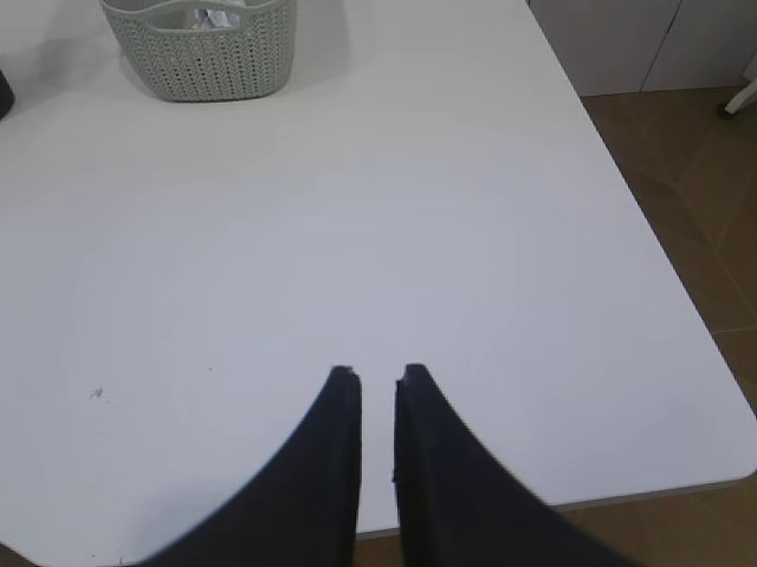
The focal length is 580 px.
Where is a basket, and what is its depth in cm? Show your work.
Location: (185, 64)
Edges: (123, 50), (292, 50)
Span in pixels = 292 − 123 = 169 px
Real span ≈ 13.3 cm
Depth = focal length × real span / span in pixels = 580 × 13.3 / 169 = 45.6 cm
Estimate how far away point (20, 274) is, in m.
0.393
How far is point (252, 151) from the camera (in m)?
0.476
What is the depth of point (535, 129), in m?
0.501
